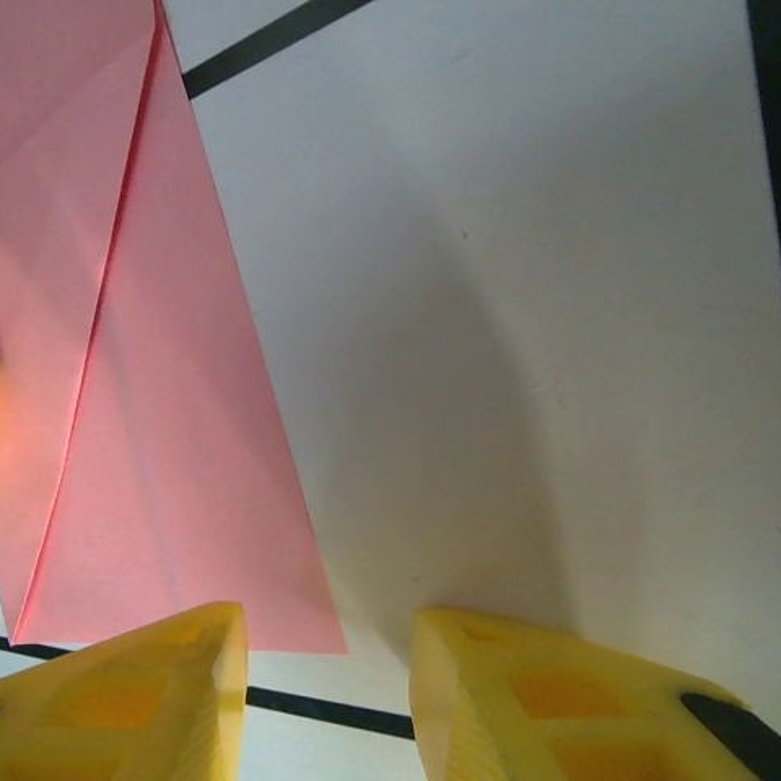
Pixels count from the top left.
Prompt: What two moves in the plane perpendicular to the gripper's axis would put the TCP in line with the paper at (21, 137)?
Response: 0.057 m left, 0.063 m up

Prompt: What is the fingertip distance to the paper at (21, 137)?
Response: approximately 0.103 m

